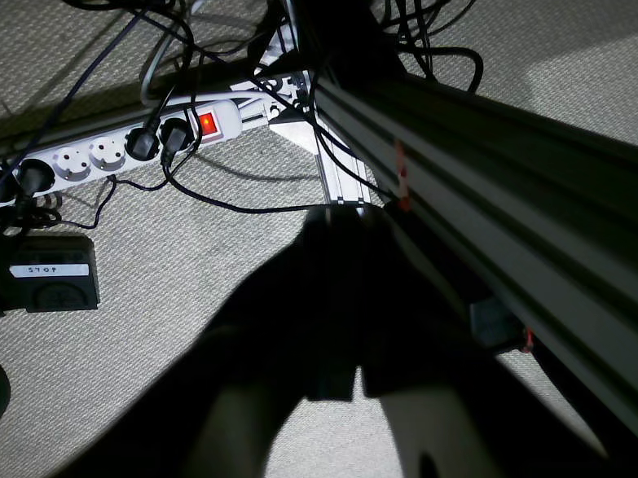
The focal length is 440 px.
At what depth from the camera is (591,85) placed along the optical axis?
701 mm

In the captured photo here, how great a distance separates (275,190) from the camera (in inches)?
26.87

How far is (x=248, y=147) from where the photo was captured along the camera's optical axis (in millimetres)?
640

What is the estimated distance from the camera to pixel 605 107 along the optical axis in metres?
0.727

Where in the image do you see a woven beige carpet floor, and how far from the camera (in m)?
[151, 337], 0.781 m

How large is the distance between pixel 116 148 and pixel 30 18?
16.7 centimetres

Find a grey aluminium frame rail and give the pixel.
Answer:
(622, 272)

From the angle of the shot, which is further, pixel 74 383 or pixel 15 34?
pixel 74 383

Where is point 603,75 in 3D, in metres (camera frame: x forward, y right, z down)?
(0.696, 0.460, -0.265)

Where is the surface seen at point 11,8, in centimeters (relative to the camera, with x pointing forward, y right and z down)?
(51.6, -34.9, -26.2)

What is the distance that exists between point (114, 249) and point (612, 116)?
2.774 ft

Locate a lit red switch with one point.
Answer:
[208,124]

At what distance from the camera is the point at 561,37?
0.652m

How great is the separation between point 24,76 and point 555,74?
2.440 ft

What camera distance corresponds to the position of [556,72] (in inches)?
26.74

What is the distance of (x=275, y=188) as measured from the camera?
0.682m

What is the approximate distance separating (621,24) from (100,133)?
764mm

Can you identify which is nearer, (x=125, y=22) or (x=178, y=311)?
(x=125, y=22)

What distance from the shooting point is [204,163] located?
641 millimetres
